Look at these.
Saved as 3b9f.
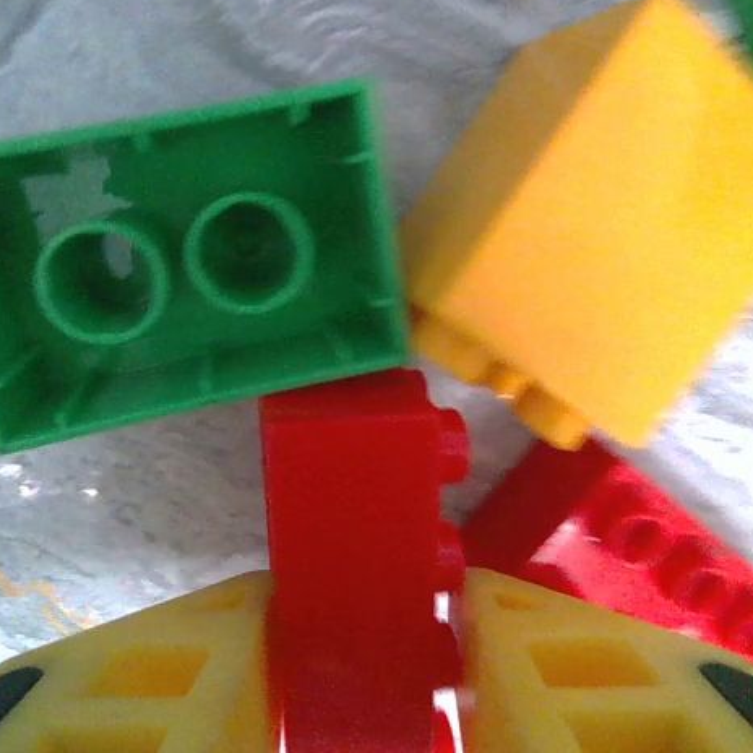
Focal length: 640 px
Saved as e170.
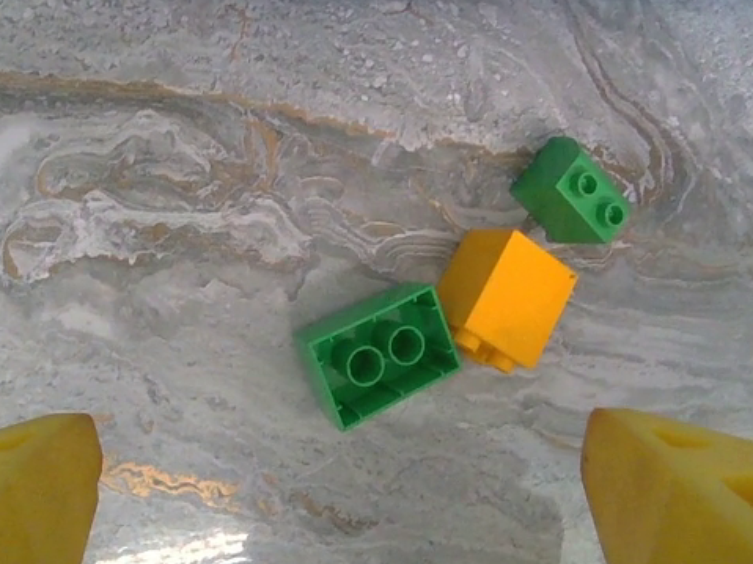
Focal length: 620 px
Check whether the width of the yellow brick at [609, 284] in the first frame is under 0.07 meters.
yes
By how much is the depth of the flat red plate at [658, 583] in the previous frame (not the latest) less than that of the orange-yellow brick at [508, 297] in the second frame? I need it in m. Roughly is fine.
0.11 meters
